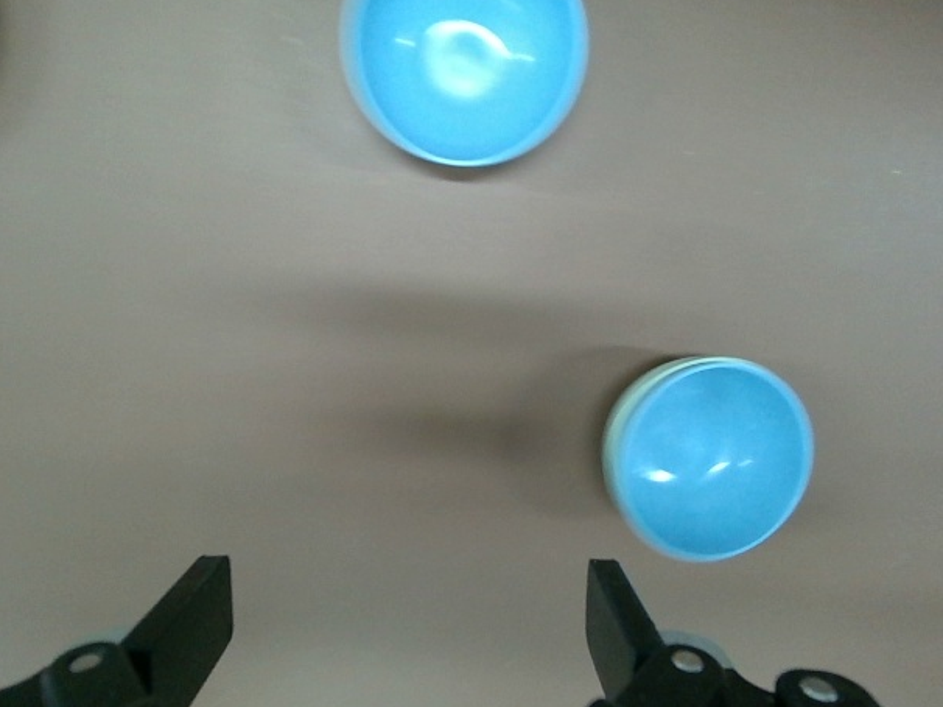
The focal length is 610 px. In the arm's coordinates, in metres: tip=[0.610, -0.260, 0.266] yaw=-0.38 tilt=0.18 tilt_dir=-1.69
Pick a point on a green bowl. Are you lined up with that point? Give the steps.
Green bowl: at (612, 463)
Spot straight below the gripper: (416, 332)
Offset right in the image ≈ 0.134 m
Offset up in the image ≈ -0.090 m
Image right, in the arm's axes = (cos(yaw), sin(yaw)) = (cos(-0.38), sin(-0.38)) = (0.929, -0.371)
Image up, in the arm's axes = (-sin(yaw), cos(yaw)) = (0.371, 0.929)
Move = offset right × image right + offset up × image up = 0.134 × (0.929, -0.371) + (-0.090) × (0.371, 0.929) = (0.091, -0.133) m
Target = tip + move = (0.610, -0.260) + (0.091, -0.133) = (0.701, -0.393) m
Distance to move = √(0.091² + (-0.133)²) = 0.161 m
Lined up (within 0.02 m)? 0.161 ≥ 0.02, so no
